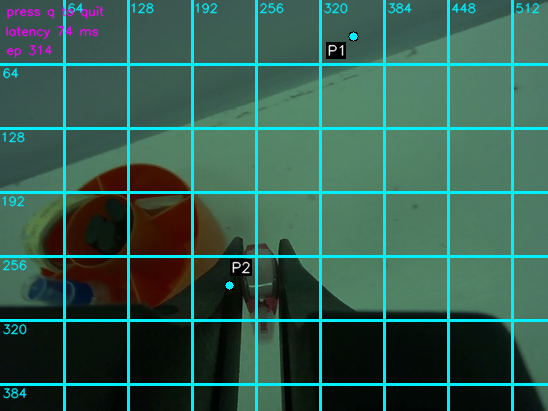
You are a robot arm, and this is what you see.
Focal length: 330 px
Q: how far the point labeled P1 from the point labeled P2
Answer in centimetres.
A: 42.6
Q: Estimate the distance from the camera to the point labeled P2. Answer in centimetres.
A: 9.7
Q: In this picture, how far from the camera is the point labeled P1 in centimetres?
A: 42.8
